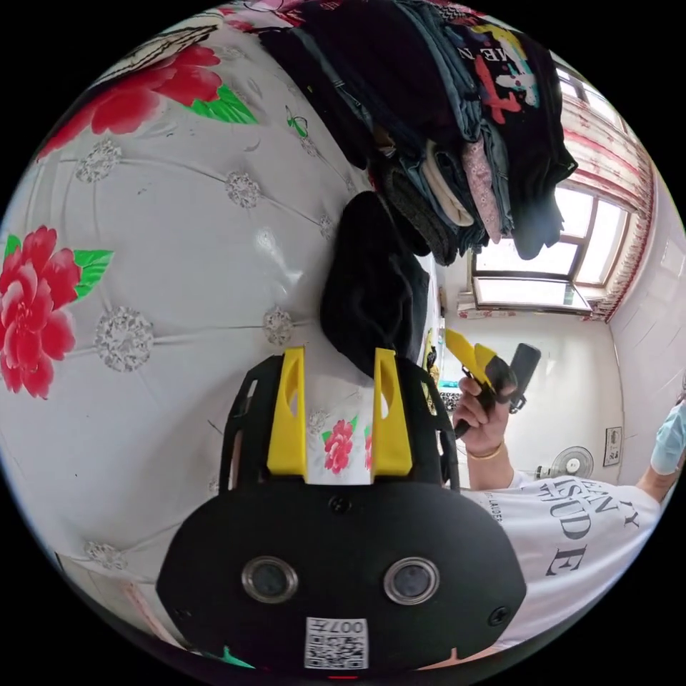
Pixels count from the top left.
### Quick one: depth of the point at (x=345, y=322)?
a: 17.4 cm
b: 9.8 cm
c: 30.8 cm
a

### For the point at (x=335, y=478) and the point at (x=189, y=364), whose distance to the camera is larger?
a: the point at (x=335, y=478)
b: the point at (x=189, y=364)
a

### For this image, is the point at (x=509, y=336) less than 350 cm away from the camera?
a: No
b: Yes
b

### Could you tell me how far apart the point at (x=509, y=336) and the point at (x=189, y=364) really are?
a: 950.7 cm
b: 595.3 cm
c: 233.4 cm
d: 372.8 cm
c

